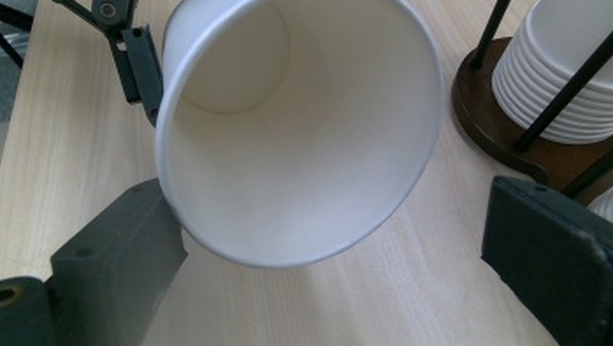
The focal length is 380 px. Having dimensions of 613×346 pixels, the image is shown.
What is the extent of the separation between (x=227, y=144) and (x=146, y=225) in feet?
0.242

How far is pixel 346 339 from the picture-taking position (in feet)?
0.580

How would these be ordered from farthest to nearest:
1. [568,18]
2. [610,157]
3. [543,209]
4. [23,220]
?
1. [23,220]
2. [568,18]
3. [610,157]
4. [543,209]

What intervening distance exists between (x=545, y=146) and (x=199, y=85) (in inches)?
7.46

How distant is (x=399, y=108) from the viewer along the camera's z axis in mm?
111

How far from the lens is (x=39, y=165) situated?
8.86 inches

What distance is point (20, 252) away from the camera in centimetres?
19.8

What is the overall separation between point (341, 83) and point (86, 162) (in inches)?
6.92

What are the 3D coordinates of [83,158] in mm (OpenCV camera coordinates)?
(-136, -9, 228)

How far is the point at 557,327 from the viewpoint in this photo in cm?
7.4

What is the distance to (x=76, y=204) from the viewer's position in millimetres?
212

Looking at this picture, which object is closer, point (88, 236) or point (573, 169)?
point (88, 236)

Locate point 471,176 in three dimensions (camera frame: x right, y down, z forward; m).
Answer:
(0.094, 0.002, 0.220)

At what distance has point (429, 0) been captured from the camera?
303mm

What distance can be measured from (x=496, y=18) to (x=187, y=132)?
18.6 centimetres

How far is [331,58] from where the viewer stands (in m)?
0.129

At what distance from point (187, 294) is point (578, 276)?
0.542 ft

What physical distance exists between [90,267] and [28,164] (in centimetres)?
21.4

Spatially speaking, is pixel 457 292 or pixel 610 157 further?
pixel 457 292

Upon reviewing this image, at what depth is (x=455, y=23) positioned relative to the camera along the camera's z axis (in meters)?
0.288

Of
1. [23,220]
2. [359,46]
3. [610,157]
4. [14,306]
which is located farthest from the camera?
[23,220]

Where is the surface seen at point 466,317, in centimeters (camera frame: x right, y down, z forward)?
(7.5, 6.8, 18.1)
